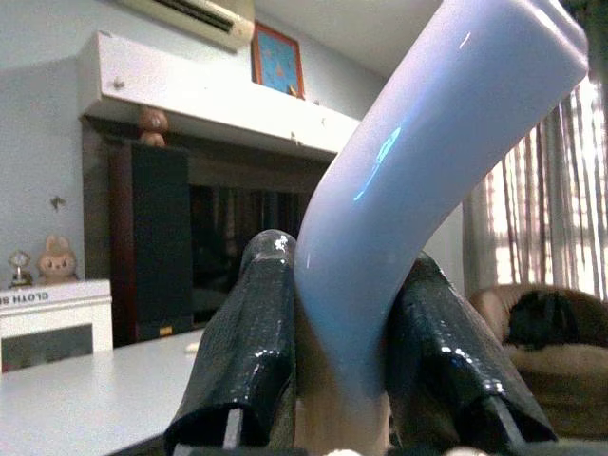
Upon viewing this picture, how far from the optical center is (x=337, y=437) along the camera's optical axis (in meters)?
0.076

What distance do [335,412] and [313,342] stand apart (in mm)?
15

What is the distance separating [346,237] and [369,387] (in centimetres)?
2.9

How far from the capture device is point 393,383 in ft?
0.217

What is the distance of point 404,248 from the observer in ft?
0.219

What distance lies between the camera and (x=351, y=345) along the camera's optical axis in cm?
6.9

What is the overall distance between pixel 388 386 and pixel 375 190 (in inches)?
1.38

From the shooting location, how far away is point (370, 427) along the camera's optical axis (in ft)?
0.247

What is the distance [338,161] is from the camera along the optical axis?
0.075 m

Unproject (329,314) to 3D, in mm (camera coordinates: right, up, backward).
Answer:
(5, -16, -70)

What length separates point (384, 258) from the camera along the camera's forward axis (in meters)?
0.066

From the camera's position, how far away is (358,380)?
0.071 m

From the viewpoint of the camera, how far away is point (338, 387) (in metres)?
0.072

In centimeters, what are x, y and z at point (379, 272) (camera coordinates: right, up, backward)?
(1.3, -0.8, -6.6)

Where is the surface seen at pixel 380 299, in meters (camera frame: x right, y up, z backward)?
(0.014, -0.013, -0.067)

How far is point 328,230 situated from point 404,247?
0.53 inches
